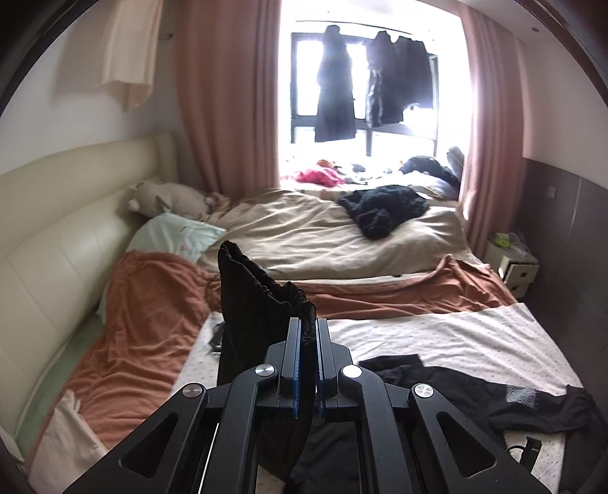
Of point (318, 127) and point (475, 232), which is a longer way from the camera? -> It's point (318, 127).
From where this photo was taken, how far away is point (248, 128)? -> Point (248, 128) sits about 3.7 feet away.
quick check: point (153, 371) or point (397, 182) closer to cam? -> It looks like point (153, 371) is nearer.
